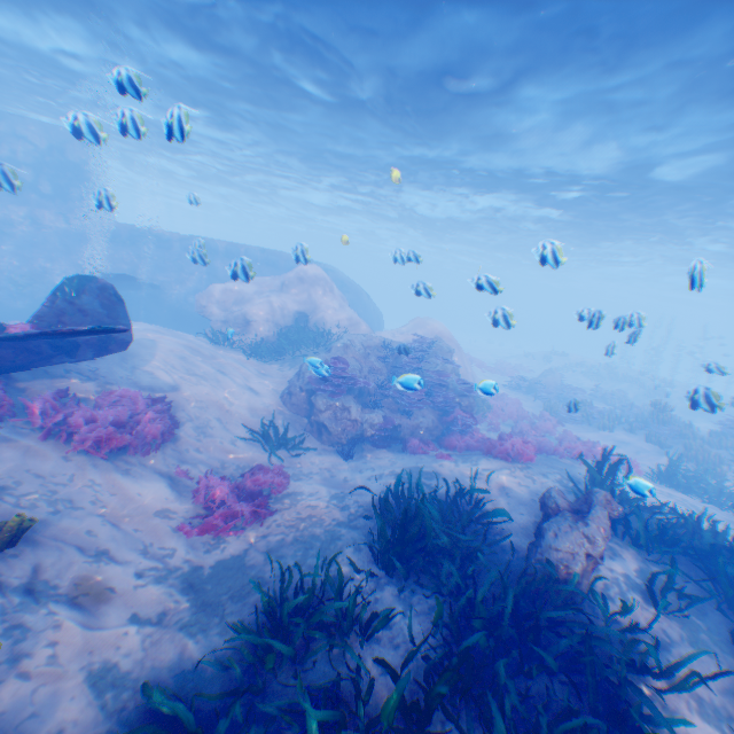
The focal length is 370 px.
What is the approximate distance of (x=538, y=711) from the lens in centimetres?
419

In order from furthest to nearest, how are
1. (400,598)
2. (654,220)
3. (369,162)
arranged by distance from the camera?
(654,220), (369,162), (400,598)

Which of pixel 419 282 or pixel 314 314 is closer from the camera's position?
pixel 419 282

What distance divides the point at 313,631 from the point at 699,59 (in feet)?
52.9

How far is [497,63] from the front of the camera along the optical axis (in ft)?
38.1

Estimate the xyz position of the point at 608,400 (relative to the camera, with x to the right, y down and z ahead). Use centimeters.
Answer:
(1760, 247, 2675)

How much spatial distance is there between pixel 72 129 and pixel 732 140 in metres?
20.5

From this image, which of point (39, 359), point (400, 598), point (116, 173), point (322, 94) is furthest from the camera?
point (116, 173)

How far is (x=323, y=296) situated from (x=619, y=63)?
1475cm

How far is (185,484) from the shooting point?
324 inches

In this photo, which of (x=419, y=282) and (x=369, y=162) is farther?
(x=369, y=162)

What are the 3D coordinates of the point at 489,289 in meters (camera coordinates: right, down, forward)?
(2.30, -1.46, 6.92)

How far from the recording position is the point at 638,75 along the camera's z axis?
36.1 ft

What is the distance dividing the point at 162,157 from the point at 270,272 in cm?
1543

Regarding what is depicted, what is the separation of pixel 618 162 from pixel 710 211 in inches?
353

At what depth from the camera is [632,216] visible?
78.9ft

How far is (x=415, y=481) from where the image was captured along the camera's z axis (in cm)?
945

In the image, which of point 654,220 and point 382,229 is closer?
point 654,220

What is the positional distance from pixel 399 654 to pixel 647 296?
83.6m

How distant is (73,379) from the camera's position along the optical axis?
8617 millimetres

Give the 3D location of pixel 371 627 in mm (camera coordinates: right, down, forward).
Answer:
(58, 3741, 5262)

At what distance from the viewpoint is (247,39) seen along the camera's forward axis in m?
12.6

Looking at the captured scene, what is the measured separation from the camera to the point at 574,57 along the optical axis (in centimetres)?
1076
